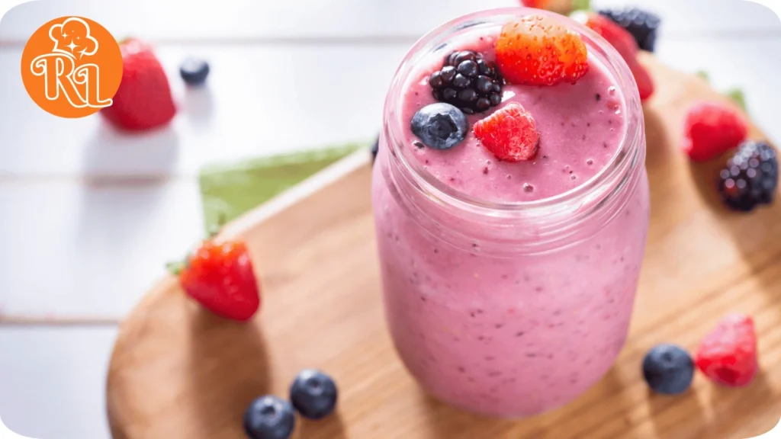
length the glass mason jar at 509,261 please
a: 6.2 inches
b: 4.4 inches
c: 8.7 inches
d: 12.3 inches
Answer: b: 4.4 inches
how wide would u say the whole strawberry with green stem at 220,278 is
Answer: 0.9 inches
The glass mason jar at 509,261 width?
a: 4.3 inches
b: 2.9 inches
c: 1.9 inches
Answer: b: 2.9 inches
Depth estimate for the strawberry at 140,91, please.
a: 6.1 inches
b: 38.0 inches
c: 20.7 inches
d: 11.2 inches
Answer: c: 20.7 inches
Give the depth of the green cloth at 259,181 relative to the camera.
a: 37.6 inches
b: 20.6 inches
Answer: b: 20.6 inches
